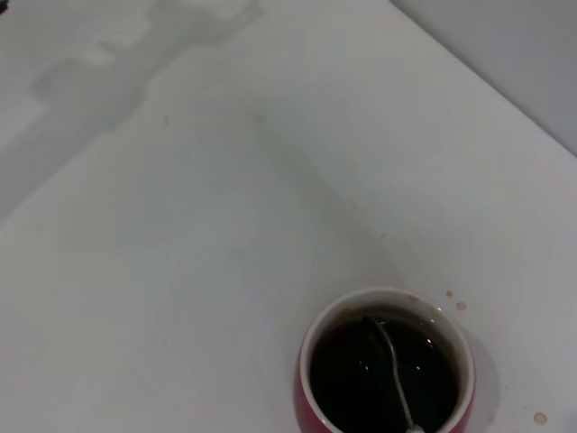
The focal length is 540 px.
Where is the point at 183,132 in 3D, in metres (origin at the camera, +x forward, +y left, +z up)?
(0.441, 0.090, 0.069)

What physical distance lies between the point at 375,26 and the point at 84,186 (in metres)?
0.28

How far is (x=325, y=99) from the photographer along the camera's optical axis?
45.1 cm

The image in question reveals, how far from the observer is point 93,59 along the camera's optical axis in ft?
1.61

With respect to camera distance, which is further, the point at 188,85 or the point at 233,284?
the point at 188,85

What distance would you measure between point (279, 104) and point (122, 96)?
0.14 meters

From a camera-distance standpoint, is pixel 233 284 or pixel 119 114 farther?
pixel 119 114

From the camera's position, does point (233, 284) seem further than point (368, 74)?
No

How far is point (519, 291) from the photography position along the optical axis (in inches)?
13.94

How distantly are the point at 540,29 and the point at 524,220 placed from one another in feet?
0.42

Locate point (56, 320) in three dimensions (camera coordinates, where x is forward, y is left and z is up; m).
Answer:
(0.362, 0.156, -0.068)

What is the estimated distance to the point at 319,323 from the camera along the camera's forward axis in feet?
0.90

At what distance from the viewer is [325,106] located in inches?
17.58

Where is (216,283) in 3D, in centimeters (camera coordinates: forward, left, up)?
(36.9, 5.3, -4.5)

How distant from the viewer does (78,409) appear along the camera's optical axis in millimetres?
331

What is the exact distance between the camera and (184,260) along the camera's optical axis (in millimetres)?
380

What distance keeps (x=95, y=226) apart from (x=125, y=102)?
121mm

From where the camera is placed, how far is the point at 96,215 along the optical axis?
1.324ft

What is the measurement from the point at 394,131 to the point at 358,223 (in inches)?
3.53

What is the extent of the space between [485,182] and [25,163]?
0.35 m

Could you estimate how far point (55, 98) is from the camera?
468mm
